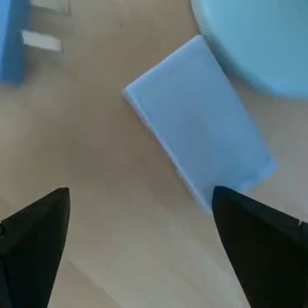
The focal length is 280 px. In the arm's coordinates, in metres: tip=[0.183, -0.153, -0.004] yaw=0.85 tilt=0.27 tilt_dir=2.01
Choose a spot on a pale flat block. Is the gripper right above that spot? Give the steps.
Pale flat block: pixel (199, 120)
Spot straight below the gripper: (139, 191)
Gap right in the picture ~ 0.020 m
Gap up in the picture ~ 0.031 m
Picture right, in the arm's axes = (cos(yaw), sin(yaw)) = (cos(0.85), sin(0.85)) = (0.660, 0.751)
Picture up, in the arm's axes = (-sin(yaw), cos(yaw)) = (-0.751, 0.660)
Move = gap right * picture right + gap up * picture up = 0.020 * (0.660, 0.751) + 0.031 * (-0.751, 0.660) = (-0.010, 0.035) m
Goal = tip + move = (0.183, -0.153) + (-0.010, 0.035) = (0.173, -0.118) m
Length of the move = sqrt((-0.010)**2 + 0.035**2) = 0.036 m
Lined up (within 0.02 m)? 0.036 >= 0.02, so no
